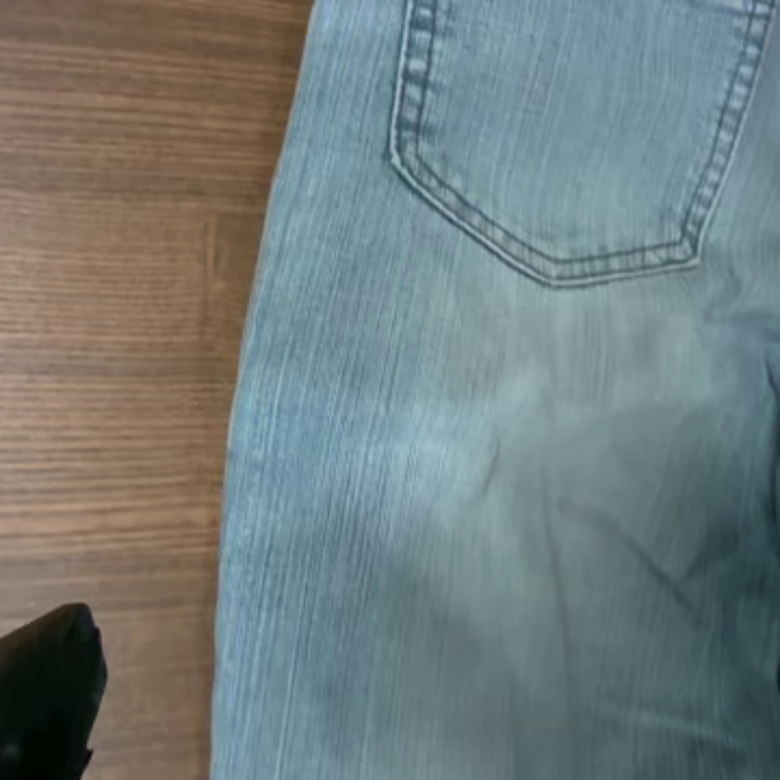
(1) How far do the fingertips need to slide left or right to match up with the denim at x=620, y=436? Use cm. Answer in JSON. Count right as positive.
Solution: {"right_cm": 6.2}
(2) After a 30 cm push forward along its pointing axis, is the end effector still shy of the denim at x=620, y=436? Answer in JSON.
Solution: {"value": false}
